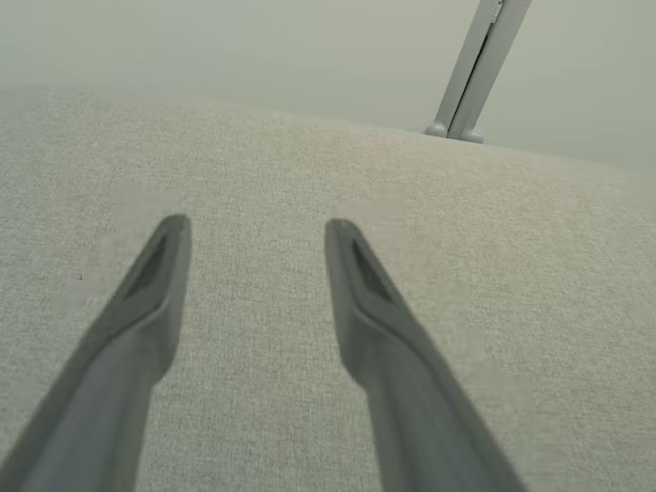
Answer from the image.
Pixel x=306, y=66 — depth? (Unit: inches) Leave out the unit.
32.2
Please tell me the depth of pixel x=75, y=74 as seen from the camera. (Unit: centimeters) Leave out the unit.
78.8
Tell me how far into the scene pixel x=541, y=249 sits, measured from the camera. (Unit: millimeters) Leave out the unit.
390
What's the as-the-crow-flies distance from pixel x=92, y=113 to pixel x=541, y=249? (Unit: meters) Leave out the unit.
0.394
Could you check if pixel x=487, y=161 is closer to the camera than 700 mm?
Yes.
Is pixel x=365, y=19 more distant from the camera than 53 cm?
Yes.
